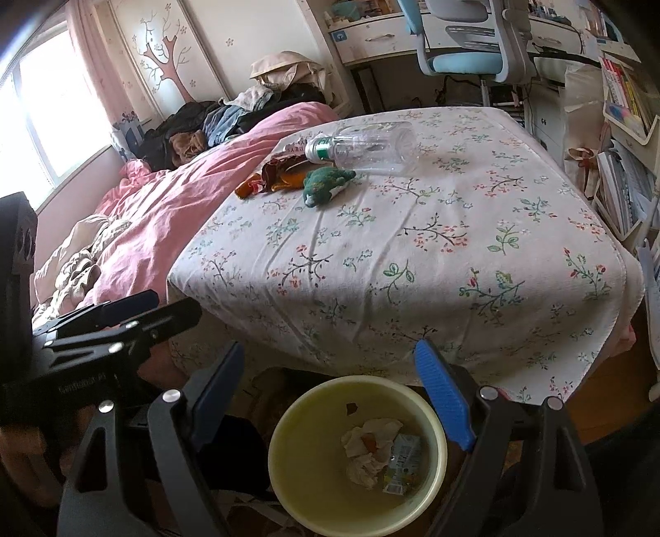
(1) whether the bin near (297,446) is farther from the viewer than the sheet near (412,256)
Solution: Yes.
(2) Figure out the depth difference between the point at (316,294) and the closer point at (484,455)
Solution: 15.4 cm.
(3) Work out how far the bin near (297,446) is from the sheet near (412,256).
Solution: 30.4 cm.
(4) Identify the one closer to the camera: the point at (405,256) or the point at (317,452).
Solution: The point at (405,256).
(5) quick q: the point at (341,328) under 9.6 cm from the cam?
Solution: No.
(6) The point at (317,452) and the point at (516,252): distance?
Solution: 39.9 cm.
